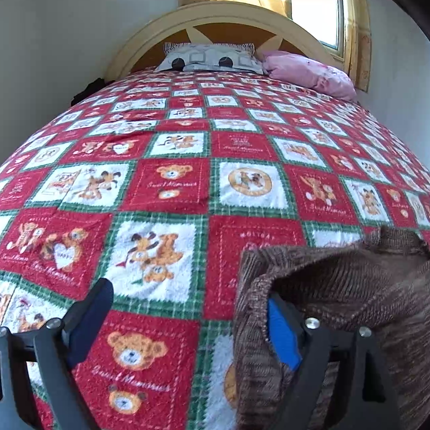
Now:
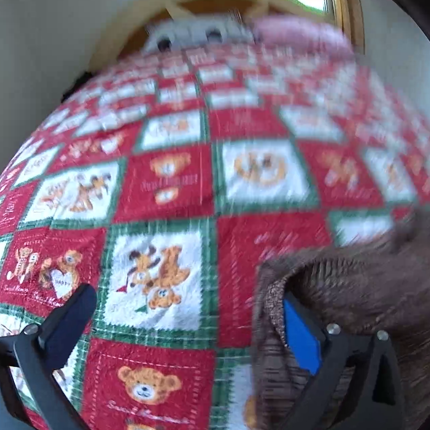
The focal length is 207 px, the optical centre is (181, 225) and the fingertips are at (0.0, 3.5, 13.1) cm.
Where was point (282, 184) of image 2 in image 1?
[267, 196]
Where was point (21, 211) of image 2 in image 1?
[29, 192]
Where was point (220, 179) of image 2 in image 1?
[216, 186]
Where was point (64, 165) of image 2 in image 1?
[76, 158]
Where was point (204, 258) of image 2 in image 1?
[196, 245]
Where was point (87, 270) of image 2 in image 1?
[90, 247]
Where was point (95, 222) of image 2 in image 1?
[102, 209]
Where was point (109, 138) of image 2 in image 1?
[121, 142]
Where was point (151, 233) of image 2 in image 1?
[153, 221]
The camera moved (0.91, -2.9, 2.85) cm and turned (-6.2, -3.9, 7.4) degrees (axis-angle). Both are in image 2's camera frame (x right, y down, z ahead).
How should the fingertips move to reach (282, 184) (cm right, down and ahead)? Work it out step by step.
Match in image 1: (267, 196)
Lens distortion: noticeable, but triangulation still works here
Corrected for the turn = (267, 196) rotated by (6.2, 3.9, -7.4) degrees = (280, 159)
Disparity in y = 159 - 184 = -25 px
Pixels from centre = 159 - 225 = -66 px
Depth = (focal length * move down - pixels from centre * move ahead) / disparity = (207 * (-2.9) - (-66) * 2.85) / (-25) = (-600.3 - (-188.1)) / (-25) = -412.2 / (-25) = 16.5 cm
Right of the camera ≈ 9.0 cm
Down from the camera ≈ -3.7 cm
Offset = (right, down, depth) - fingertips = (9.0, -3.7, 16.5) - (0.0, 3.5, 13.1) = (9.0, -7.2, 3.4) cm
Between the fingers? no
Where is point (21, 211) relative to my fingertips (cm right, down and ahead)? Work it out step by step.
Match in image 1: (29, 192)
Lens distortion: too large to triangulate
Estimated depth ≈ 23.1 cm
Right of the camera ≈ -22.9 cm
Down from the camera ≈ -2.0 cm
Offset = (right, down, depth) - fingertips = (-22.9, -2.0, 23.1) - (0.0, 3.5, 13.1) = (-22.9, -5.5, 10.0) cm
Between the fingers? no
